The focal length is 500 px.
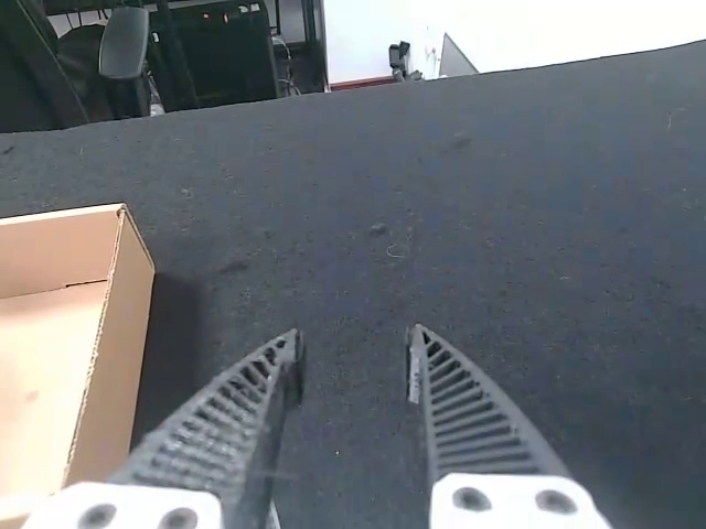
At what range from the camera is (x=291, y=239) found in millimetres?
377

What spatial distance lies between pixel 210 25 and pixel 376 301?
122.5cm

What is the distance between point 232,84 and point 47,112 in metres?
0.77

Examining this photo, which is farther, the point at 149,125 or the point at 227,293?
the point at 149,125

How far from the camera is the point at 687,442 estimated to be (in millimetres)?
263

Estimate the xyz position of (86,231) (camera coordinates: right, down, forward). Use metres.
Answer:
(-0.168, -0.018, 0.325)

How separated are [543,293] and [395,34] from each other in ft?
4.74

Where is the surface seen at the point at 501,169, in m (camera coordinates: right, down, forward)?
(0.130, -0.076, 0.418)

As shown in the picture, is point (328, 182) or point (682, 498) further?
point (328, 182)

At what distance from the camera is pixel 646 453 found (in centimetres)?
26.1

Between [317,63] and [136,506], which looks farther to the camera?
[317,63]

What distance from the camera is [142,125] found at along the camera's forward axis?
49.5 centimetres

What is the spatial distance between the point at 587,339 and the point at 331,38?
4.751ft

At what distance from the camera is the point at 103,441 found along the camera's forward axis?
0.762ft

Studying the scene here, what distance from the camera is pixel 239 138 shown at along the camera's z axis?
468 millimetres

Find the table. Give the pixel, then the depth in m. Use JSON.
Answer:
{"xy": [530, 198], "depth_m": 0.393}

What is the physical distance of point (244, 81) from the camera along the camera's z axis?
145.2 centimetres

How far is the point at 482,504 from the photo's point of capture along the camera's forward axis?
0.248 ft
